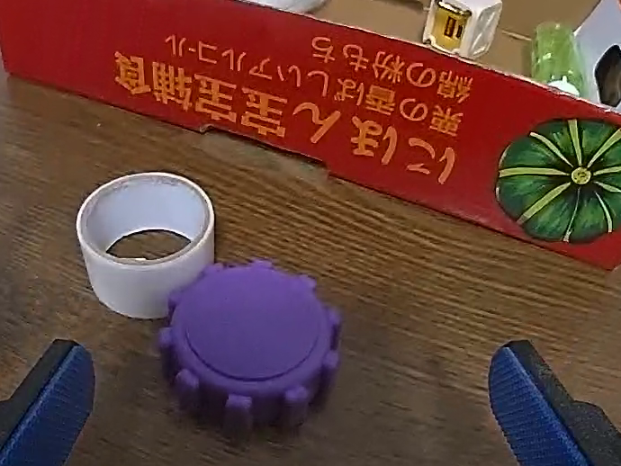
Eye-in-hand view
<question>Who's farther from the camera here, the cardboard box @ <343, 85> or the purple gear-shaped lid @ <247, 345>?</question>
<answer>The cardboard box</answer>
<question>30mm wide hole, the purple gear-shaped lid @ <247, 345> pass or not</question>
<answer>No</answer>
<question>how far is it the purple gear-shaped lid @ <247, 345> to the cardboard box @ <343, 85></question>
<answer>About 10.1cm</answer>
